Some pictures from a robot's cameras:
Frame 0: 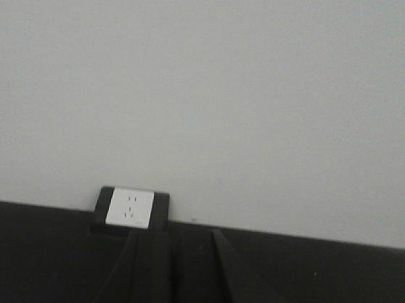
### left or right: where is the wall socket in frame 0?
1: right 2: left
2: left

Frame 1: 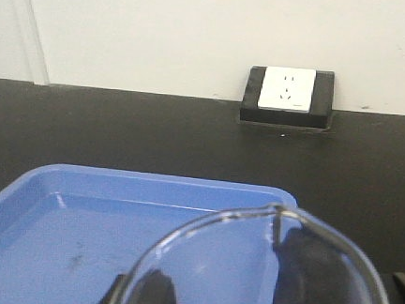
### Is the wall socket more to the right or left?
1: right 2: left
1: right

